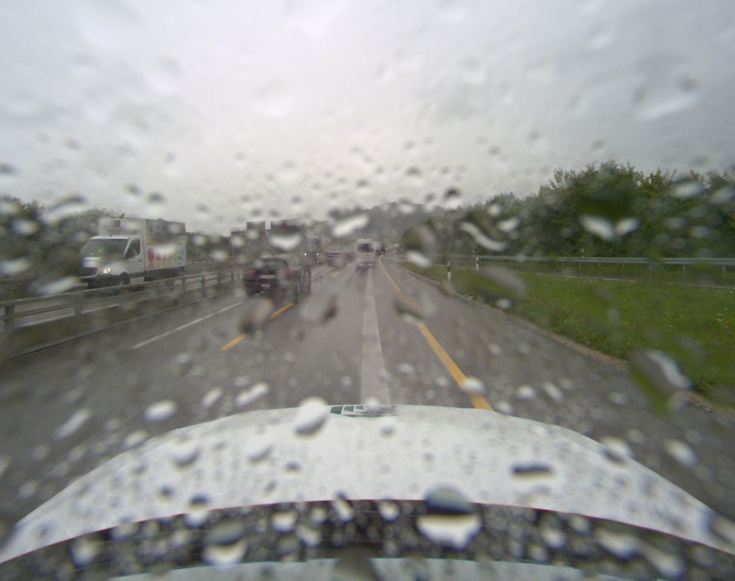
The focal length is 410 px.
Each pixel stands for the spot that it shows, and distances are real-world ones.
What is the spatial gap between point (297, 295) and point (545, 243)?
33.4 metres

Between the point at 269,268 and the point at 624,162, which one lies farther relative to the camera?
the point at 624,162

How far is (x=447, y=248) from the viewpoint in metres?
70.8

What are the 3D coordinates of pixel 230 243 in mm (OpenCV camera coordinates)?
(-5086, -1740, 15258)

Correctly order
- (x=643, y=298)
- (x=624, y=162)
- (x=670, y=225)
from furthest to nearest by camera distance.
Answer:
(x=624, y=162) → (x=670, y=225) → (x=643, y=298)

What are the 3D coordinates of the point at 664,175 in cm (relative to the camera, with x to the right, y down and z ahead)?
(1950, -748, 2697)

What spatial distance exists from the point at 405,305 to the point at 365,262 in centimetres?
2615

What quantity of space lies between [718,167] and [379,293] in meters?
21.5

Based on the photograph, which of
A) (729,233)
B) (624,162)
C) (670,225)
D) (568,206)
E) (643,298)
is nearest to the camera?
(643,298)

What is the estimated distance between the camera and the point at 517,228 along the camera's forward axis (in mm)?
44488

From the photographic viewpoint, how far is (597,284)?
1487 centimetres

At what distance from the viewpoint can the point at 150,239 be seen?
57.6ft

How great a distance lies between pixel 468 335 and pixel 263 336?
734 cm

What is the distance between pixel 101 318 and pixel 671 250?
30785 millimetres

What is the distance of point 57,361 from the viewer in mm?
7272

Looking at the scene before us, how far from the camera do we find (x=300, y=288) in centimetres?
1301

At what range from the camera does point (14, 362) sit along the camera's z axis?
6138mm

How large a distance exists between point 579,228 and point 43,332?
1449 inches

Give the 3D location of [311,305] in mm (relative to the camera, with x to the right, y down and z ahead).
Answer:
(-1706, 437, 12800)

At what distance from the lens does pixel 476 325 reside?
27.2 feet

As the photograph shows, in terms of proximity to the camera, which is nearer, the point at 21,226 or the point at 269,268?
the point at 269,268

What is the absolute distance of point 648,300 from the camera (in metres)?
11.3

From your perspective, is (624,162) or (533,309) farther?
(624,162)
